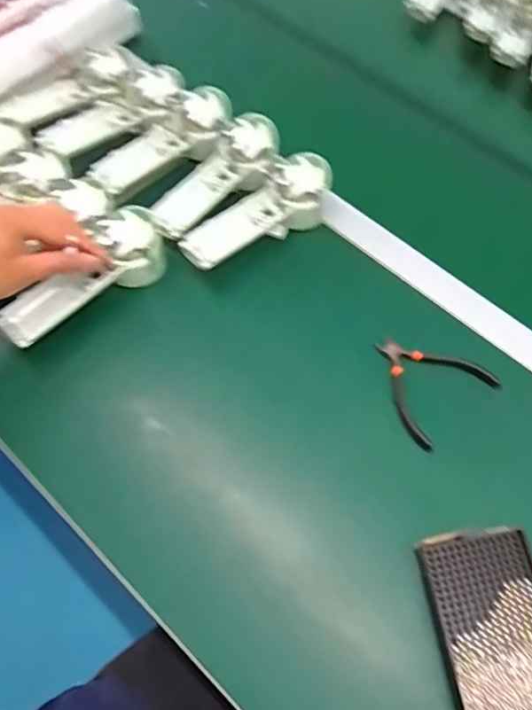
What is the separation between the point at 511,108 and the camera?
757mm

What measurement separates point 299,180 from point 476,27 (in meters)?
0.375

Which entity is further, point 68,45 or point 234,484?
point 68,45

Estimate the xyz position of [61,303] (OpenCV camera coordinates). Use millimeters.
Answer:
(-190, -45, 512)

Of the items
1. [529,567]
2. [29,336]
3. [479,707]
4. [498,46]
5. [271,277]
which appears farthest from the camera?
[498,46]

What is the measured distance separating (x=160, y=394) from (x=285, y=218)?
0.234m

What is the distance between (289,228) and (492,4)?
0.478 m

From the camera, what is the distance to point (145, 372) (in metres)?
0.571

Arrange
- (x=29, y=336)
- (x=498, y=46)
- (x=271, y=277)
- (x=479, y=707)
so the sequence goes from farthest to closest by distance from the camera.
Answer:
1. (x=498, y=46)
2. (x=271, y=277)
3. (x=29, y=336)
4. (x=479, y=707)

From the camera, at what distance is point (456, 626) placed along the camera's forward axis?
35.9cm

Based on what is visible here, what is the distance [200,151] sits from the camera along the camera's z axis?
62.3 cm

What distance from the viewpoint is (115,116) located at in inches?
25.61

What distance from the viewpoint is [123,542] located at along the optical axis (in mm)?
585

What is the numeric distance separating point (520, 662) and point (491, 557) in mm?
77

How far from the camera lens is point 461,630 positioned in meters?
0.357

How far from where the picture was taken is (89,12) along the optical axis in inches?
27.53

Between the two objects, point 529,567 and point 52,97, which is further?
point 52,97

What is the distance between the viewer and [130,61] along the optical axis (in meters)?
0.662

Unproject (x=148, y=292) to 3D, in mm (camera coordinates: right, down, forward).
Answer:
(-120, -63, 560)

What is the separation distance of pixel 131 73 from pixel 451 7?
46.4 centimetres

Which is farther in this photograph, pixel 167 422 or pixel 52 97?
pixel 52 97

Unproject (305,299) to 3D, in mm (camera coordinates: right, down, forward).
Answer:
(45, -59, 568)

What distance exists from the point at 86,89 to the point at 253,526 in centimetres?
55.2
